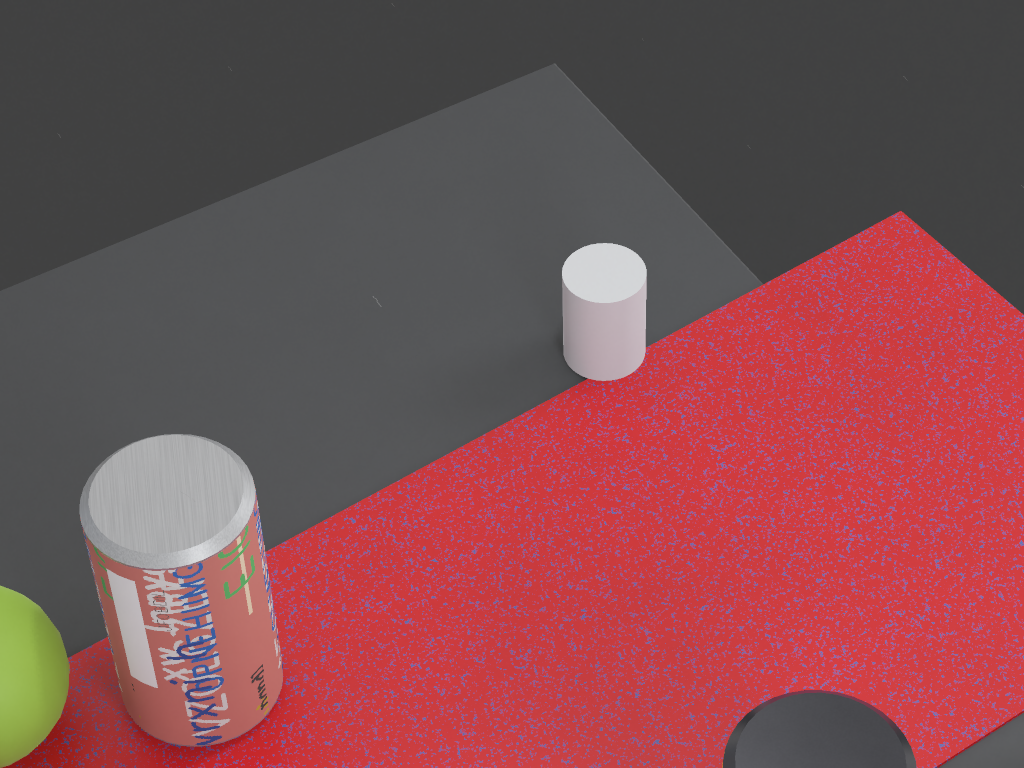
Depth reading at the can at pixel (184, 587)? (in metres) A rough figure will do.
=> Approx. 0.95 m.
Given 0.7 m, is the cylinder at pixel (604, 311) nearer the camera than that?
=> No.
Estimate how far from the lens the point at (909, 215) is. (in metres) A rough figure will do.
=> Approx. 2.58 m.
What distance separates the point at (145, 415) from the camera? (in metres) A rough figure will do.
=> Approx. 1.15 m.
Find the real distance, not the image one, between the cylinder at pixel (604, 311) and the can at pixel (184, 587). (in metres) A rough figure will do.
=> Approx. 0.26 m.
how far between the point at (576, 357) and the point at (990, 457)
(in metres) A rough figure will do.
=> Approx. 0.19 m.
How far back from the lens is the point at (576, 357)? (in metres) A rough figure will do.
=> Approx. 1.15 m.
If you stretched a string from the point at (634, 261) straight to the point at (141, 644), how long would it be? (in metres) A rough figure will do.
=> Approx. 0.29 m.
